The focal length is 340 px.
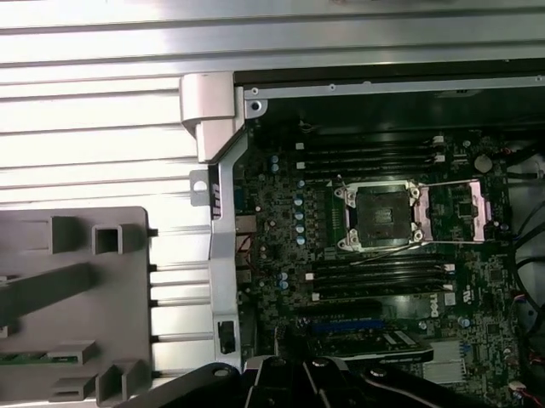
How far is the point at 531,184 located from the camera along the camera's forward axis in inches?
15.16

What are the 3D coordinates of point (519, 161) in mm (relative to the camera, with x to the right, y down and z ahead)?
(283, -54, 381)

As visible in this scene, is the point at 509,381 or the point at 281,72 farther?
the point at 509,381

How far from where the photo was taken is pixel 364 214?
14.29 inches

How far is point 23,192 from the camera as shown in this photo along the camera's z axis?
37.9cm

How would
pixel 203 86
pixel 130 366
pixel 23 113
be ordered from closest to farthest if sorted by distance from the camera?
1. pixel 203 86
2. pixel 130 366
3. pixel 23 113

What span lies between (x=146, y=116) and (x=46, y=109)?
11.5 centimetres

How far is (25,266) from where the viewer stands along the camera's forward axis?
0.369 meters

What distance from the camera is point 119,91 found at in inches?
15.07

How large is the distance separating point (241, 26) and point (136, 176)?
209 millimetres

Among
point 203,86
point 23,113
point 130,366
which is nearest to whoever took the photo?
point 203,86

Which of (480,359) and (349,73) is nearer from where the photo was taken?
(349,73)

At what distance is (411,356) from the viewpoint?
0.960ft

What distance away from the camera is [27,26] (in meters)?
0.383

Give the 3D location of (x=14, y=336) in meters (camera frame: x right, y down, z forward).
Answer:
(-0.283, 0.141, 0.367)

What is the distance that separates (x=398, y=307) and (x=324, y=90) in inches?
10.09

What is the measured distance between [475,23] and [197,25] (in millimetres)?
320

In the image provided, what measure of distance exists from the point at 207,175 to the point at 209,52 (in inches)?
8.79

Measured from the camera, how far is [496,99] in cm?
25.4

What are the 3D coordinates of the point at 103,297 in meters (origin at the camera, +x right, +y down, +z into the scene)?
(-0.186, 0.099, 0.370)

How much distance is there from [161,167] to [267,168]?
122mm

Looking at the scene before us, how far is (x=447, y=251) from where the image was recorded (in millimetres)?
366
